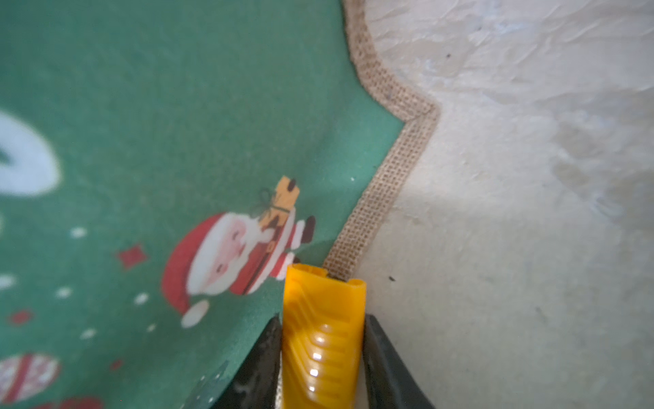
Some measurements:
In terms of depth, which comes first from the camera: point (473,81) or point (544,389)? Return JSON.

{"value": "point (544,389)"}

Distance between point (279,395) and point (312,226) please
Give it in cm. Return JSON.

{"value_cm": 6.3}

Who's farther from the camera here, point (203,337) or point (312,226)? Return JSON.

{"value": "point (312,226)"}

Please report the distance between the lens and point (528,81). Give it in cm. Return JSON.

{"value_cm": 9.3}

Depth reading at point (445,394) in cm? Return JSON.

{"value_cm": 8.5}

